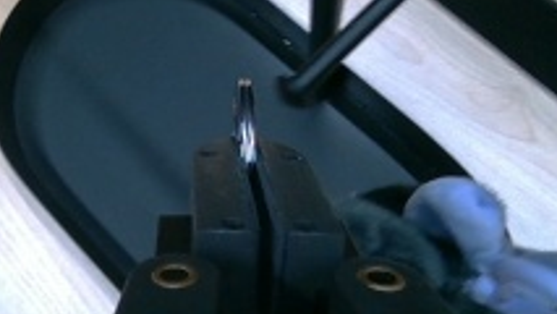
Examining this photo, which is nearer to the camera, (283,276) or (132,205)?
(283,276)

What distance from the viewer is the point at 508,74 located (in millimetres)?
308

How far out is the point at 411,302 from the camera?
7.0cm

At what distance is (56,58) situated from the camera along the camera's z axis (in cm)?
31.4

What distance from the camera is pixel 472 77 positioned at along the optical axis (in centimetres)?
30.9

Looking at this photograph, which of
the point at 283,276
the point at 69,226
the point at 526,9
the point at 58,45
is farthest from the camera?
the point at 58,45

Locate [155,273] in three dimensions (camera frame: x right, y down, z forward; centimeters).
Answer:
(-1.6, 1.5, 7.1)

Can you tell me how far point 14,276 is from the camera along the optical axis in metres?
0.29

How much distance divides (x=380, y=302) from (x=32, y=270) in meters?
0.27

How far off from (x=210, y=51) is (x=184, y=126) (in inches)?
1.75

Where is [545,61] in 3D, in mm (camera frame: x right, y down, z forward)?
(51, -19, 119)

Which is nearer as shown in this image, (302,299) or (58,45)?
(302,299)

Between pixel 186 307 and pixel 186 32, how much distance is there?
0.27 metres

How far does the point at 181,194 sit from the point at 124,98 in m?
0.06

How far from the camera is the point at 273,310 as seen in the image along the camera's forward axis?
0.262 ft

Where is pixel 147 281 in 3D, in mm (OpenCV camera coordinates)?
(-16, 16, 69)

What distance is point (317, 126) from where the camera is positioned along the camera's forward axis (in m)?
0.30

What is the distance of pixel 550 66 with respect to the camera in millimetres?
120

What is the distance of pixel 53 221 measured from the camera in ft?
0.97

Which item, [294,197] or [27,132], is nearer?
[294,197]

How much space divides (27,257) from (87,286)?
0.04 meters

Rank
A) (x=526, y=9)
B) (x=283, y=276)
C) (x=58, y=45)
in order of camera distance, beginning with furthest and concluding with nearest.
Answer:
(x=58, y=45) → (x=526, y=9) → (x=283, y=276)

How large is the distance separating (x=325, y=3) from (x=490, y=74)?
14.9cm
